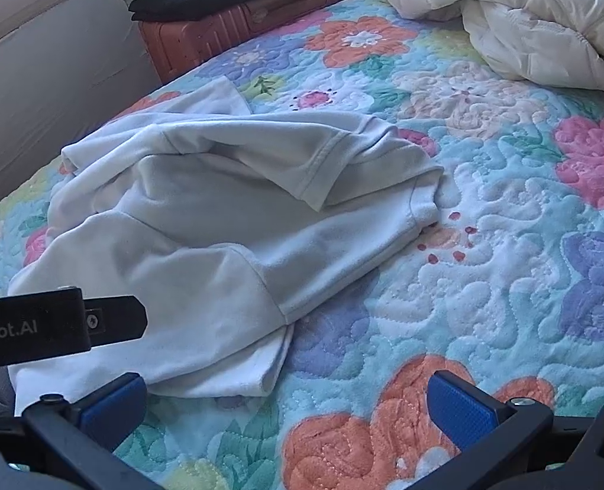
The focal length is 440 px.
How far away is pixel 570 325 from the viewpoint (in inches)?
10.39

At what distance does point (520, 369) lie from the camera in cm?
25.4

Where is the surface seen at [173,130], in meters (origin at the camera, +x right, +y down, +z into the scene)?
(-0.106, -0.097, 0.350)

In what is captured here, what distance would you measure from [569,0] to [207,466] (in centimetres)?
57.2

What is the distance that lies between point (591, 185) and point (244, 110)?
405 mm

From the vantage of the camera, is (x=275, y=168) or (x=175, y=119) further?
(x=175, y=119)

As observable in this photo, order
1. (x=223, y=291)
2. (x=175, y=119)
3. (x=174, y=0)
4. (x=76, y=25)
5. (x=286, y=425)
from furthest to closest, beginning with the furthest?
(x=76, y=25)
(x=174, y=0)
(x=175, y=119)
(x=223, y=291)
(x=286, y=425)

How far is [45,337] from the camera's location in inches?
4.35

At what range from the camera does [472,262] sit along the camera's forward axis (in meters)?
0.319

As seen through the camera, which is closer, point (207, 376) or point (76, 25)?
point (207, 376)

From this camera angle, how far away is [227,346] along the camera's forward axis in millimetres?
310

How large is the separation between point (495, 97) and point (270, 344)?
37.2 centimetres

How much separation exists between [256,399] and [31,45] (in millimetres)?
914

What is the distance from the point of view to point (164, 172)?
0.347 m

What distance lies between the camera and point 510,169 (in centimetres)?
37.0

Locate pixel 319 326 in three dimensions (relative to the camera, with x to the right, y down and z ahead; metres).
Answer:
(0.013, 0.059, 0.316)

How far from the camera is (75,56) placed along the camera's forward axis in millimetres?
834

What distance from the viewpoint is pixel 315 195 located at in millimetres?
379

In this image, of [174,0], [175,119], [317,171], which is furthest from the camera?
[174,0]

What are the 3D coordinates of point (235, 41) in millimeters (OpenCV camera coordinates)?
(-115, -367, 726)

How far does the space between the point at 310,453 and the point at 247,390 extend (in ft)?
0.195

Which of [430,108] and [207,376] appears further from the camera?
[430,108]

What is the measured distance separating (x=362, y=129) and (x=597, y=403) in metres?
0.307
